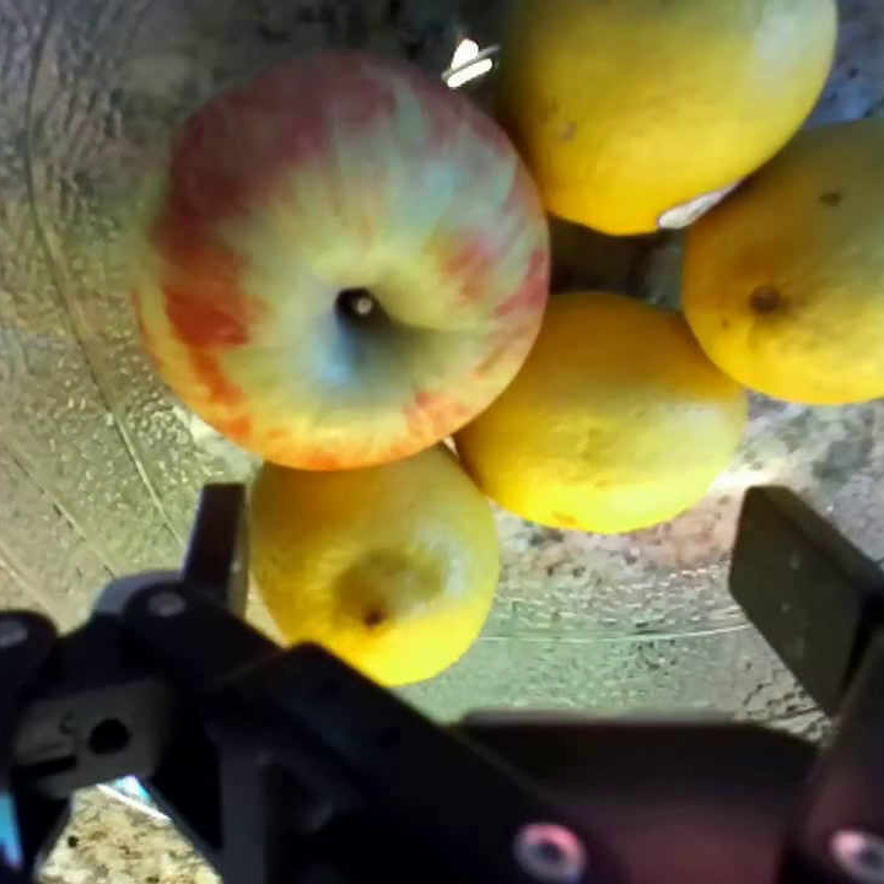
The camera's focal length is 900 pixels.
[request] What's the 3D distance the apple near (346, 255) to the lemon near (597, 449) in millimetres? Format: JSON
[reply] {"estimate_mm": 81}
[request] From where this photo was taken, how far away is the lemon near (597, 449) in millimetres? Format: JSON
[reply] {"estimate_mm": 201}
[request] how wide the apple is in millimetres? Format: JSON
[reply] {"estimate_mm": 76}
